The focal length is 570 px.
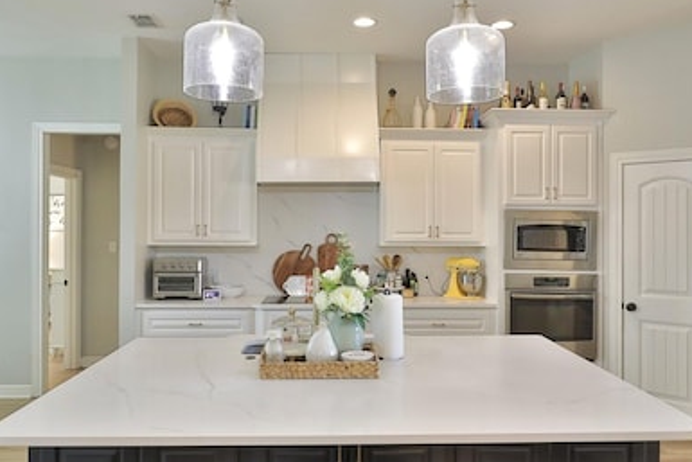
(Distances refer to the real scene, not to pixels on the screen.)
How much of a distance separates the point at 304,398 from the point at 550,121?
317 centimetres

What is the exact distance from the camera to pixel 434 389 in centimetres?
196

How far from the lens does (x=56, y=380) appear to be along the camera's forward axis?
5264 mm

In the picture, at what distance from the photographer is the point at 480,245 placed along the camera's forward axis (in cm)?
446

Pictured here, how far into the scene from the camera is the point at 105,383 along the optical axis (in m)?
2.03

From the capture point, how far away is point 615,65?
4126mm

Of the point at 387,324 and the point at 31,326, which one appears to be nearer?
the point at 387,324

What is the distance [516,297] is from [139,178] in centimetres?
289

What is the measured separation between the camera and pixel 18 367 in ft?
15.2

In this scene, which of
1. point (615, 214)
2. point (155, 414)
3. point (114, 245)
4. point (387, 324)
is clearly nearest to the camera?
point (155, 414)

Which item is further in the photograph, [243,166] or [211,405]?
[243,166]

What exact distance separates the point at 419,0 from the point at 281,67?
1.33 metres

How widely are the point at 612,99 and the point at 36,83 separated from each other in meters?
4.46

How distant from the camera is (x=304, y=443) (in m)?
1.52

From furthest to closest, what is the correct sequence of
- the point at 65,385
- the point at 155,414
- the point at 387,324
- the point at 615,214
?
the point at 615,214 → the point at 387,324 → the point at 65,385 → the point at 155,414

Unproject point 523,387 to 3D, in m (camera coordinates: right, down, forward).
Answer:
(0.61, 0.54, 1.99)

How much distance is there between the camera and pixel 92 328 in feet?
19.1

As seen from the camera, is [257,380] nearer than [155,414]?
No

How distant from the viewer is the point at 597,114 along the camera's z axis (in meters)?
4.17

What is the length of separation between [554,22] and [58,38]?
11.3ft

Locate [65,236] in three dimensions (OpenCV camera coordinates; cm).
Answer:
(-279, 5, 568)

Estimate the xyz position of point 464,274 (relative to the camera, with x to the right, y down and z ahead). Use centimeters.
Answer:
(94, 34, 453)

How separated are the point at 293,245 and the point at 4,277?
2348 millimetres
